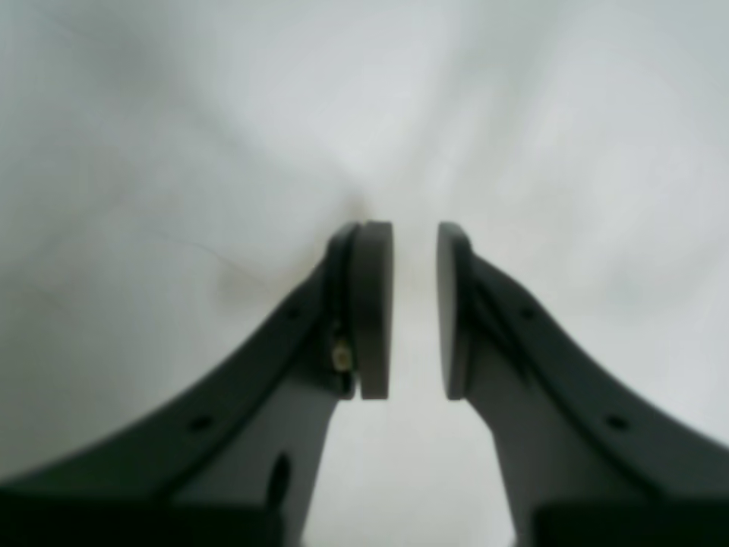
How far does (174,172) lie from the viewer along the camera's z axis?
0.620 feet

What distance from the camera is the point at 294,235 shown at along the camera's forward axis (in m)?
0.184

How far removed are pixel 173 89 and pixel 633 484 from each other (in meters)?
0.210

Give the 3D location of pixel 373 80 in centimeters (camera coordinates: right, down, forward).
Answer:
(0.4, -8.4, 18.2)

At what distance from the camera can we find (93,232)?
192mm

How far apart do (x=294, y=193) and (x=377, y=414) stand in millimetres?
102

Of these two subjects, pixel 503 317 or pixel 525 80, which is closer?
pixel 503 317

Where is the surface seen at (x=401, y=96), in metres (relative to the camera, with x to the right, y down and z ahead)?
(0.017, -0.077, 0.180)

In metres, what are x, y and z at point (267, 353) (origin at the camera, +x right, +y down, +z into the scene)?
(-0.016, 0.014, 0.075)

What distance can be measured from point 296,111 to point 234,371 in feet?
0.470

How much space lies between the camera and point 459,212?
0.175 metres

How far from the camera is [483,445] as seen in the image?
0.569 ft

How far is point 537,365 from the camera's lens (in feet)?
0.212

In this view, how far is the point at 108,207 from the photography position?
0.192m

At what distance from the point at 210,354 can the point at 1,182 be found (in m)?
0.115

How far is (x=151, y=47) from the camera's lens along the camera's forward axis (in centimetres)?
19.0

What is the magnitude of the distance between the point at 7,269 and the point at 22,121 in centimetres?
6.4

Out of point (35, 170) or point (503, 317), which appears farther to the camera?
point (35, 170)

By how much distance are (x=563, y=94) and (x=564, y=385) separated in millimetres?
156

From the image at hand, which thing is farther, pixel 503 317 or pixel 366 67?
pixel 366 67

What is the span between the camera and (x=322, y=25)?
184 millimetres
